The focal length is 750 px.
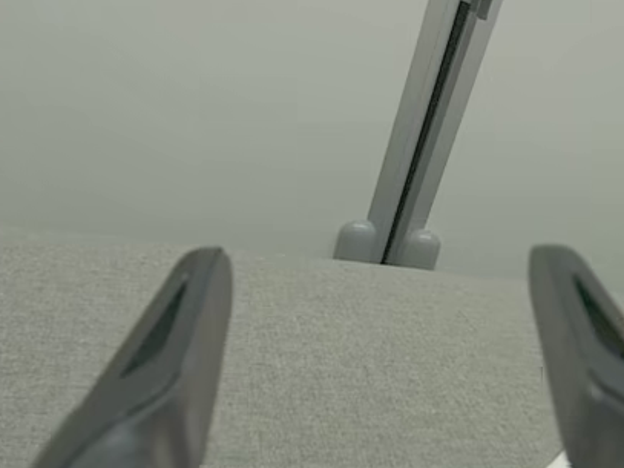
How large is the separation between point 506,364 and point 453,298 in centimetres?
7.2

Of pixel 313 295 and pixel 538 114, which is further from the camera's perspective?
pixel 538 114

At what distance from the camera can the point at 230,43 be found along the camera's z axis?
660 mm

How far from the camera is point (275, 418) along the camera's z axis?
294 mm

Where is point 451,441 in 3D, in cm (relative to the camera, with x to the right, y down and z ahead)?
(5.7, 8.4, 30.1)

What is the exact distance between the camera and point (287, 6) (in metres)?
0.65

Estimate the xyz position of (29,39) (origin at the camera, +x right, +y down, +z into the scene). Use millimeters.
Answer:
(-229, -160, 638)

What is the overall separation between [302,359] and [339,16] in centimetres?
41.1

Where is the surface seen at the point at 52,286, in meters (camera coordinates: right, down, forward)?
(-0.115, 0.023, 0.351)

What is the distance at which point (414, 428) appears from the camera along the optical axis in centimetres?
30.4

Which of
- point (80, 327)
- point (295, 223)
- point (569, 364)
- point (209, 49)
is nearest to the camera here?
point (569, 364)

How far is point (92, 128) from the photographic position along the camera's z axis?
0.68m

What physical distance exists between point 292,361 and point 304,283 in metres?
0.08

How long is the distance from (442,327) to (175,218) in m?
0.40

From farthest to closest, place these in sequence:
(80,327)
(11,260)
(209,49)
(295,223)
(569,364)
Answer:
(295,223) > (209,49) > (11,260) > (80,327) > (569,364)

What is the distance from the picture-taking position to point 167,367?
0.280 ft

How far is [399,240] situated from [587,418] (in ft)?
2.33

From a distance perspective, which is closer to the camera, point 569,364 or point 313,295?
point 569,364

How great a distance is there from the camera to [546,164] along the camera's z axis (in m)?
0.75

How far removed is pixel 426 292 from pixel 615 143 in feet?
1.39

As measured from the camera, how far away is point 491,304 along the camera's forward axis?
43.1cm

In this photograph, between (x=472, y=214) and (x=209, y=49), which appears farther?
(x=472, y=214)

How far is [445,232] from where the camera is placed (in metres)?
0.78
